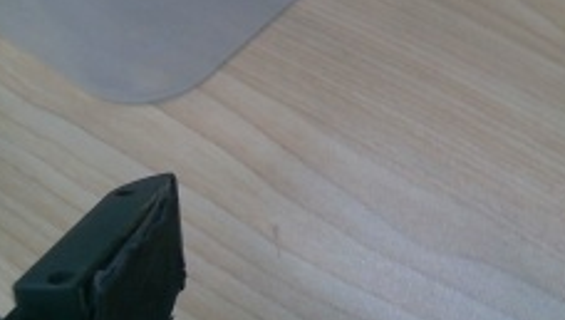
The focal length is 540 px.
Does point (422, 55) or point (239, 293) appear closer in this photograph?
point (239, 293)

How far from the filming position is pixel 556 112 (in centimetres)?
16.9

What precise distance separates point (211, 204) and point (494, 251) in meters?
0.08

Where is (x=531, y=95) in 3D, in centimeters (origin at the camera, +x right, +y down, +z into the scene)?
(8.3, -2.2, 17.3)

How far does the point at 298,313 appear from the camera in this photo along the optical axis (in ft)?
0.45

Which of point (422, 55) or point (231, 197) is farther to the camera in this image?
point (422, 55)

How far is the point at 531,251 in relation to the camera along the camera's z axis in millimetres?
143

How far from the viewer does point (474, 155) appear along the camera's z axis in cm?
16.2

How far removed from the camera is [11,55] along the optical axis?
0.20 m

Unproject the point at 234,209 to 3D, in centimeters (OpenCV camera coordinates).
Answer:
(-1.3, 1.4, 15.6)

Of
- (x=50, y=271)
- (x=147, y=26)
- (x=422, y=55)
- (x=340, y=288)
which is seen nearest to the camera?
(x=50, y=271)

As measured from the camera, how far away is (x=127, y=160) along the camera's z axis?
16.8 centimetres

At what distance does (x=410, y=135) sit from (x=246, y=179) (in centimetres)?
5.3

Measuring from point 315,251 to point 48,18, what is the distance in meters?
0.10

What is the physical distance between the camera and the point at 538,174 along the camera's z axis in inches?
6.17

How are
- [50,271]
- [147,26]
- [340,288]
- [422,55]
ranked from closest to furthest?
[50,271] → [340,288] → [147,26] → [422,55]

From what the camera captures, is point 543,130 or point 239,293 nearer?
point 239,293

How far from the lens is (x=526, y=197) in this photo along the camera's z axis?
0.15 m

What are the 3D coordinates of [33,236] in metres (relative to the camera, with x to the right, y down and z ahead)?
(-0.069, 0.021, 0.156)

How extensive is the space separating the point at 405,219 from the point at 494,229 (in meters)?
0.03

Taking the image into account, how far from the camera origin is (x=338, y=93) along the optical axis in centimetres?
17.8

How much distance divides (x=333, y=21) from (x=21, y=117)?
0.11 meters
